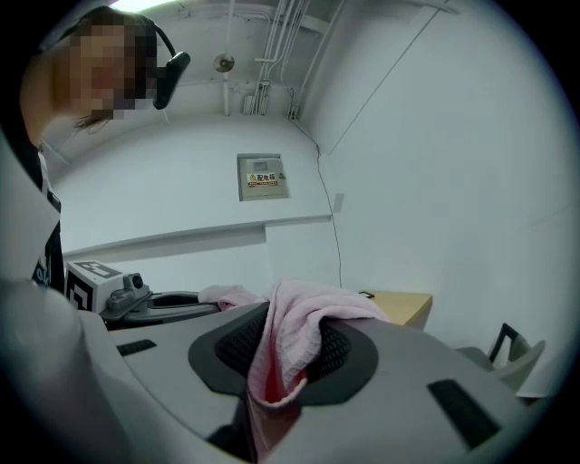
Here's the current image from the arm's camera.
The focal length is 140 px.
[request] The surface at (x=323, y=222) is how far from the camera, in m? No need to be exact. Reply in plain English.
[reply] Approximately 1.29 m.
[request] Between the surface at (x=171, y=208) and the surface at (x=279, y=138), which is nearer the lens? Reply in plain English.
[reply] Going with the surface at (x=171, y=208).
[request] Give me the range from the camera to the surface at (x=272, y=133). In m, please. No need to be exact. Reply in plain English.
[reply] I'd estimate 1.38 m.
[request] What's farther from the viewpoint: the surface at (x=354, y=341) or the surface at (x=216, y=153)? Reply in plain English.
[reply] It would be the surface at (x=216, y=153).
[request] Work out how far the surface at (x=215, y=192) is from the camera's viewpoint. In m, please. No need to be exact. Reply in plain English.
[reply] I'd estimate 1.07 m.
